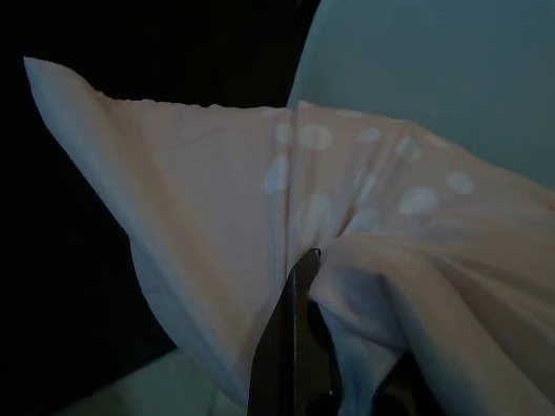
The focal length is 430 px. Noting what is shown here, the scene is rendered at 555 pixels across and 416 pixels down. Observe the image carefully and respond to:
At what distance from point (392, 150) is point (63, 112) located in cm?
10.7

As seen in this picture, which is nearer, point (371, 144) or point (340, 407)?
point (340, 407)

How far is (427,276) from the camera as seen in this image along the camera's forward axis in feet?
0.241

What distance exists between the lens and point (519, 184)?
0.138 m

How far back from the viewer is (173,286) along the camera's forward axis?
108 mm

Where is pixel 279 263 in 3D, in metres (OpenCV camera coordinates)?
(0.000, 0.014, 0.109)

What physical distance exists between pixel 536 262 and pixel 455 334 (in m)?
0.050

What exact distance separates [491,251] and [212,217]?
0.074 metres

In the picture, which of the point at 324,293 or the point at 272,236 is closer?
the point at 324,293

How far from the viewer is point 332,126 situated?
15.1 centimetres

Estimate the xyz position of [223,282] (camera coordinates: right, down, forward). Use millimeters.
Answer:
(-14, 19, 109)

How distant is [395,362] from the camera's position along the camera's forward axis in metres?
0.069

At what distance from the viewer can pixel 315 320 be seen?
7.3 cm

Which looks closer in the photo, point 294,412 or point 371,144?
point 294,412

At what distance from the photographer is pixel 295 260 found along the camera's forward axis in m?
0.109

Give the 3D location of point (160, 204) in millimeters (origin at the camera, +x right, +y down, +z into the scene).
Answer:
(-34, -1, 124)

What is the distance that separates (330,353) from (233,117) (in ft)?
0.339

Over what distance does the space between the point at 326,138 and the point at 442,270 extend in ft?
0.223

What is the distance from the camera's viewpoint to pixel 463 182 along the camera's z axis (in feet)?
0.437

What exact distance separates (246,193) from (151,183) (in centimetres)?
2.8

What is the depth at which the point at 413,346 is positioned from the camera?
68mm
